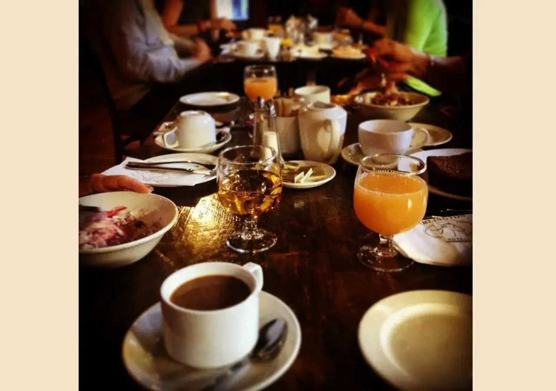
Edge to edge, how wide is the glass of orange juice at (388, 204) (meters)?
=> 0.084 m
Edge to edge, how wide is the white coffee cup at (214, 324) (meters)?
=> 0.100 m
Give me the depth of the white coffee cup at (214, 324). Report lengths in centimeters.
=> I'd say 61.4 cm.
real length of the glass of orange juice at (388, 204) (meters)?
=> About 0.134 m, I think.
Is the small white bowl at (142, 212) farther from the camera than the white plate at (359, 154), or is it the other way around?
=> The white plate is the farther one.
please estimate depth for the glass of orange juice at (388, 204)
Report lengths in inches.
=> 30.7 in.
